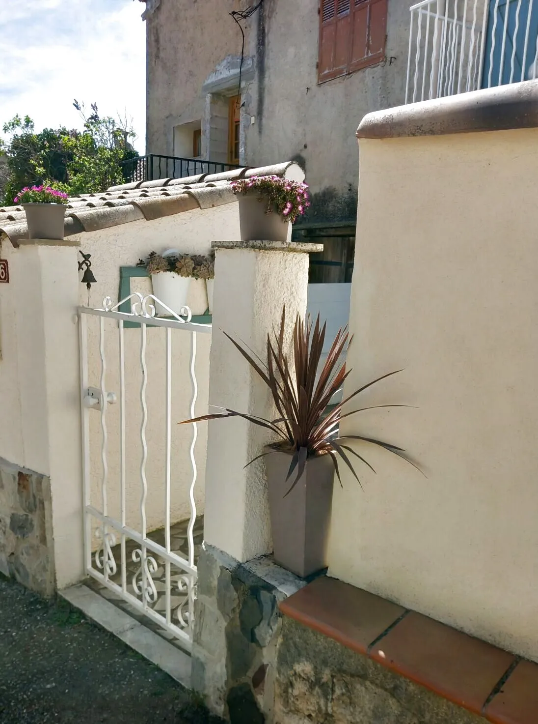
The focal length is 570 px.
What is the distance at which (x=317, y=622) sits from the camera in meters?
1.98

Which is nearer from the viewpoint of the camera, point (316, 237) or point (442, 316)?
point (442, 316)

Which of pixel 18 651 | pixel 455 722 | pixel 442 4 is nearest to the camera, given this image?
pixel 455 722

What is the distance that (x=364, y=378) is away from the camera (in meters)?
2.11

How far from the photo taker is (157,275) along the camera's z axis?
13.3ft

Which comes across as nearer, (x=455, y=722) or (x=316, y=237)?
(x=455, y=722)

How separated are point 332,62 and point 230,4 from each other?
3.42 meters

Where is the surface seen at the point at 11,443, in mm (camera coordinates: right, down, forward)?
(-1656, 520, 3643)

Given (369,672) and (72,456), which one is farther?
(72,456)

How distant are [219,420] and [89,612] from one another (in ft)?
5.47

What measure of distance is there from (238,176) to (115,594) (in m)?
3.51

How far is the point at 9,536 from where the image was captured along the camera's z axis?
3.69m

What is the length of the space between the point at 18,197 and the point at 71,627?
101 inches

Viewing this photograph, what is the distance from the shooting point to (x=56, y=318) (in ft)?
10.8

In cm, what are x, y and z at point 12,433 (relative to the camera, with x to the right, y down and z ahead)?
(-165, 46, 363)

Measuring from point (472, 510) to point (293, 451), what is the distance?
673 millimetres

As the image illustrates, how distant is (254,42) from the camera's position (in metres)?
10.6

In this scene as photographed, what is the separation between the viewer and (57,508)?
3.41m

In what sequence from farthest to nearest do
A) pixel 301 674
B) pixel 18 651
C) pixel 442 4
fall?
pixel 442 4 → pixel 18 651 → pixel 301 674

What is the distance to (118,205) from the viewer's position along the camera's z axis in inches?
153

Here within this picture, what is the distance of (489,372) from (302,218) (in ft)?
27.6

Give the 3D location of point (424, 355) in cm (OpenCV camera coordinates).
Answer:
(53, -2, 194)

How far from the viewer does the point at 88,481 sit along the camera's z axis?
3490 mm
